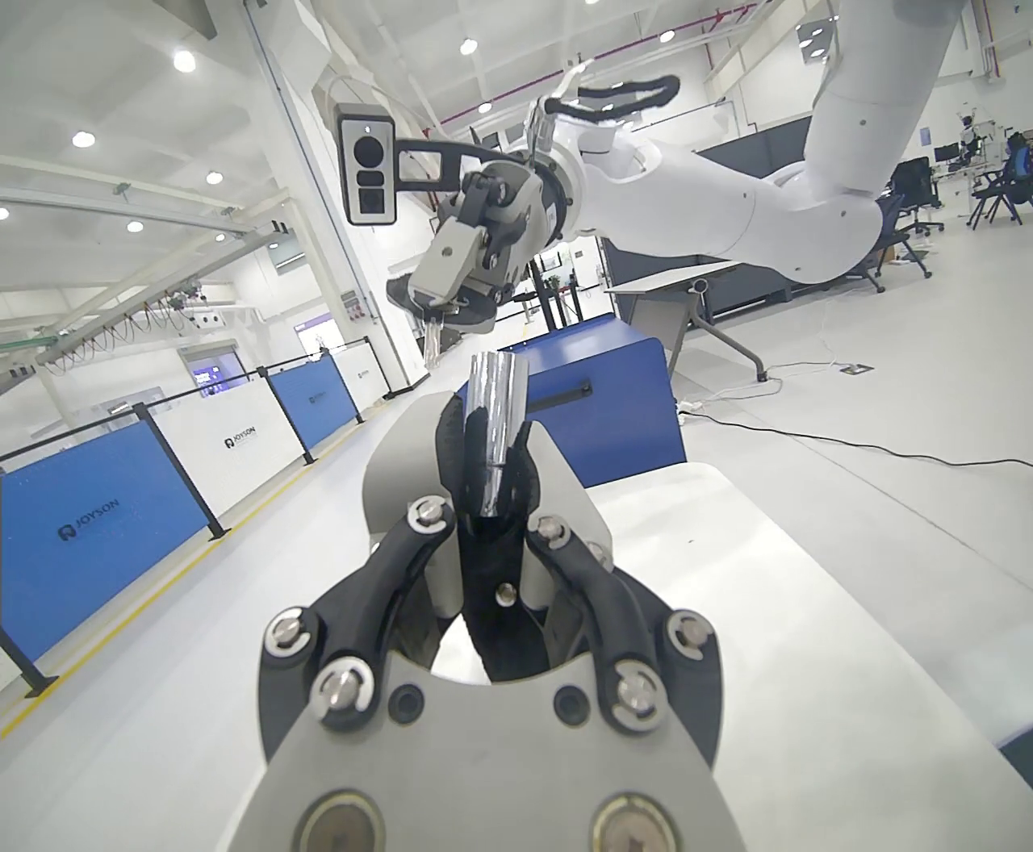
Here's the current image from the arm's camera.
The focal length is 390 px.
the chrome cylinder located at 496,391 width, estimated: 16 mm
the chrome cylinder located at 496,391 size along longest axis: 52 mm
the chrome cylinder located at 496,391 depth estimate: 125 mm
